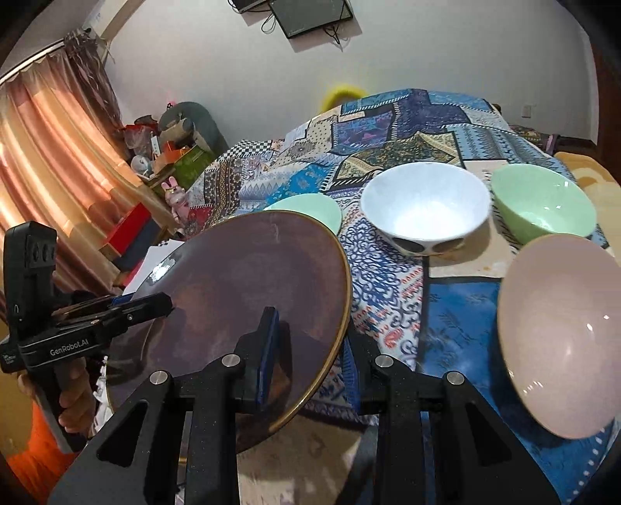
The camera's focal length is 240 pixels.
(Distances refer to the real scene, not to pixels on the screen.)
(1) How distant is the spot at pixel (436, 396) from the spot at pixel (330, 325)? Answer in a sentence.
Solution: Taking depth into account, the spot at pixel (330, 325) and the spot at pixel (436, 396) are 2in apart.
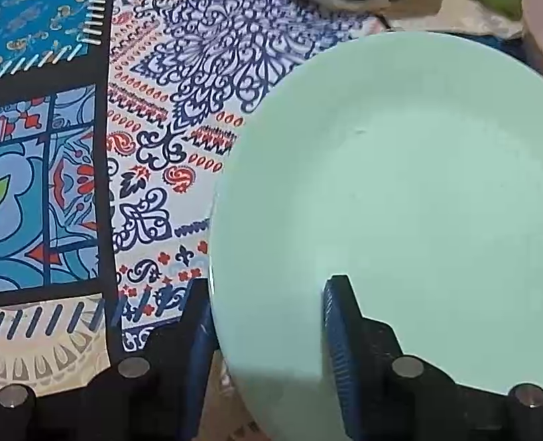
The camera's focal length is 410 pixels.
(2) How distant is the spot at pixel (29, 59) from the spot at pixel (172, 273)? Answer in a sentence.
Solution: Taking depth into account, the spot at pixel (172, 273) and the spot at pixel (29, 59) are 7in apart.
